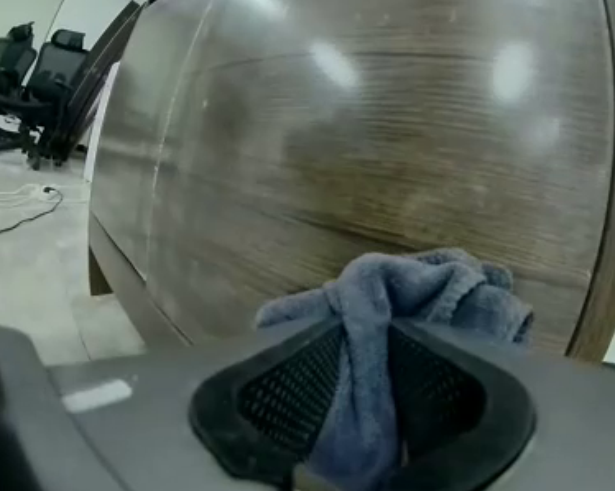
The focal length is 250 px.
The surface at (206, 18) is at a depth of 20.8 cm.
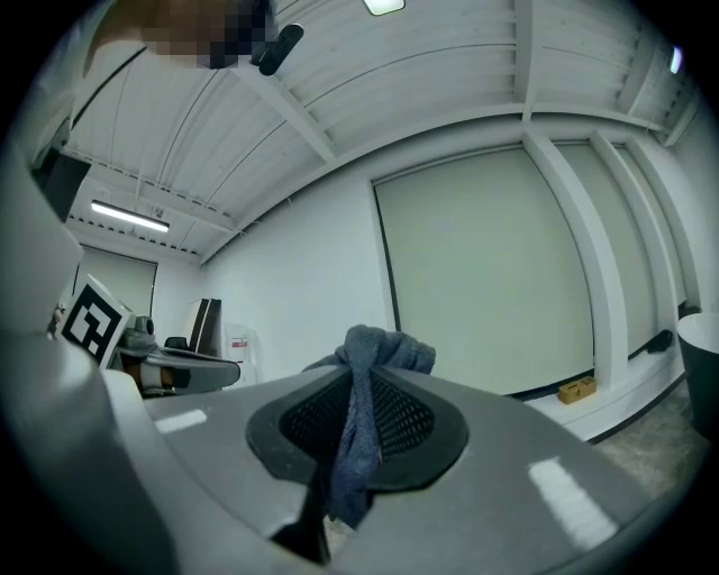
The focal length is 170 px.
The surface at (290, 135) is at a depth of 113.2 cm.
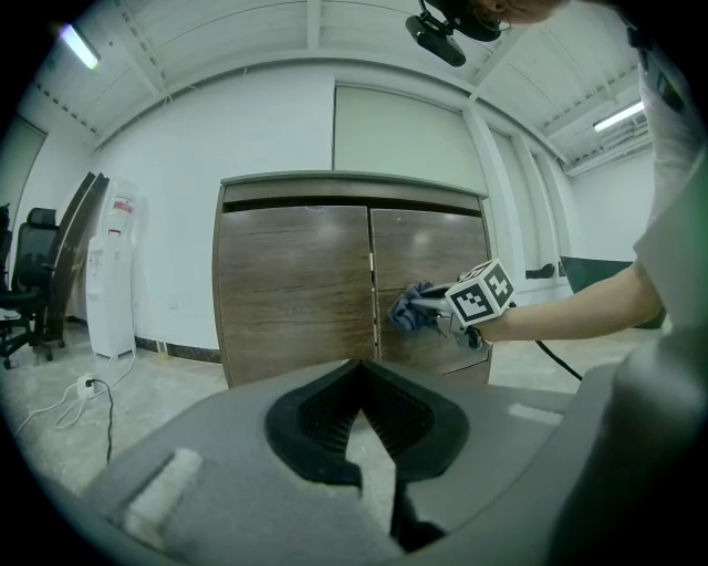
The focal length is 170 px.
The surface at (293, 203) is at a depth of 36.0 cm.
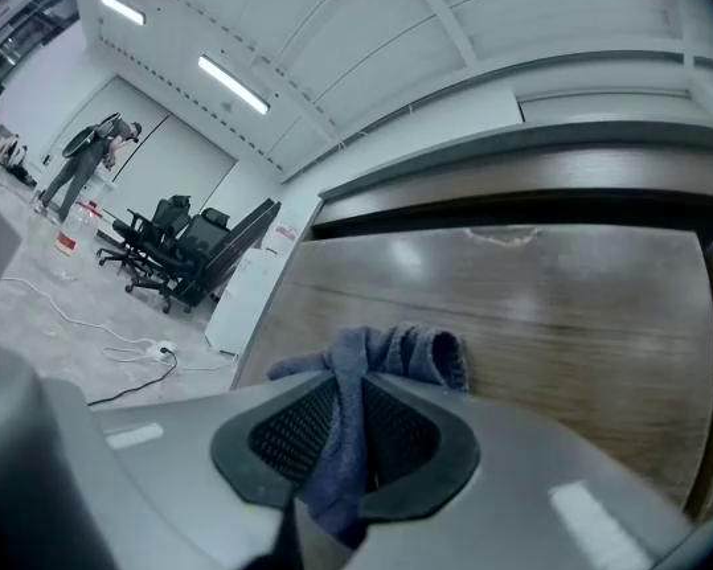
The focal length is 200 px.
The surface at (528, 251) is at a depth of 8.7 cm.
